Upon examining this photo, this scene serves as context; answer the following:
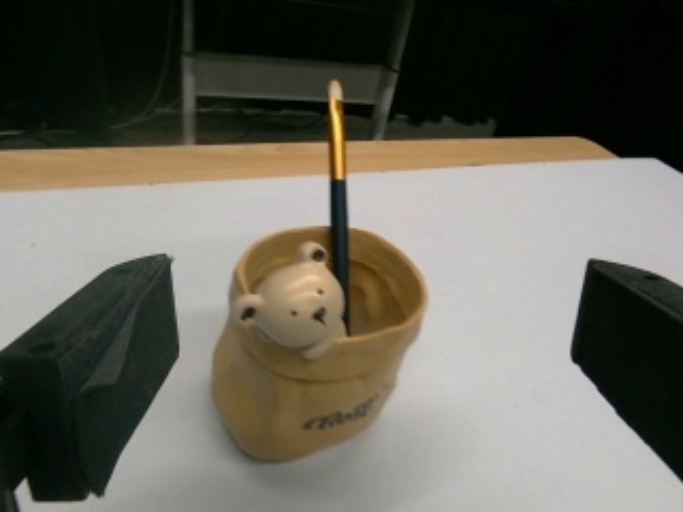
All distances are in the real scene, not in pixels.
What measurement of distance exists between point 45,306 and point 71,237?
0.057 m

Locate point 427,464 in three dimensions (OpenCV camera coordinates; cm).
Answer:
(3.9, 9.5, 21.3)

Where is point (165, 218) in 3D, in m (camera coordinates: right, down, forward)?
(-0.121, -0.026, 0.314)

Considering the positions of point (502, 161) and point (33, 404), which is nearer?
point (33, 404)

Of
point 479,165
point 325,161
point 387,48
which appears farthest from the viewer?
point 387,48

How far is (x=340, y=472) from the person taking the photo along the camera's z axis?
0.202 meters

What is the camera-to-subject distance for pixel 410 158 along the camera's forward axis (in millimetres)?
502

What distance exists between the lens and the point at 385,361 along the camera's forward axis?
0.179 meters

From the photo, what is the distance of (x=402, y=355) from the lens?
18.8 cm

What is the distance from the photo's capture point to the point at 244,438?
19.0 cm

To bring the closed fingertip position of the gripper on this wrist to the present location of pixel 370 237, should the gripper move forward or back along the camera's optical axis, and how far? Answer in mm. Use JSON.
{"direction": "forward", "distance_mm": 96}

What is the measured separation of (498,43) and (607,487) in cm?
244.3

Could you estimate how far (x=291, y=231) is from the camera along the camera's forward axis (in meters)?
0.200

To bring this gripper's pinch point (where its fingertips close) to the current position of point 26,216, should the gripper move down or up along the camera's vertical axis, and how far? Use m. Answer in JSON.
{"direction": "up", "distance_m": 0.033}

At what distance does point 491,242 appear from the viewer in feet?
1.209

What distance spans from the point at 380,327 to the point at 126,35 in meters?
1.589

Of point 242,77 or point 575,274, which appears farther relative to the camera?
point 242,77

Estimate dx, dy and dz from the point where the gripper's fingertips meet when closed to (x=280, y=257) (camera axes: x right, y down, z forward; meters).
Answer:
(-0.033, -0.007, 0.085)

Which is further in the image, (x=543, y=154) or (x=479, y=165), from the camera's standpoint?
(x=543, y=154)

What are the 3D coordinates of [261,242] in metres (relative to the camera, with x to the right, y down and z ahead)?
(-0.033, -0.006, 0.189)

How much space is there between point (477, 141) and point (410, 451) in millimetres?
445

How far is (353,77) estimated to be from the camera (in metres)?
1.733

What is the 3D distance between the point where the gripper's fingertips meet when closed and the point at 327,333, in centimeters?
3.9

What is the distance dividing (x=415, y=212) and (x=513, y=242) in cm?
8.2

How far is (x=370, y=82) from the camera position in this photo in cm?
176.6

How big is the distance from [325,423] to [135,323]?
0.411 ft

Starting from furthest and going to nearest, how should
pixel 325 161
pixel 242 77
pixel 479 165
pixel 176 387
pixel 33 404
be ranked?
pixel 242 77, pixel 479 165, pixel 325 161, pixel 176 387, pixel 33 404
